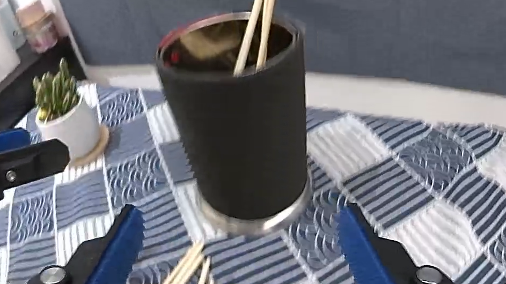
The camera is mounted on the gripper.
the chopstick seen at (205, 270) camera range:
26.1 centimeters
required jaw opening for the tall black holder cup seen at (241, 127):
9.4 centimeters
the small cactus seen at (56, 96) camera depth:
35.4 centimeters
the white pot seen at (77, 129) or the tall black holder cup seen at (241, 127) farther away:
the white pot
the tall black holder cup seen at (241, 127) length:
19.3 centimeters
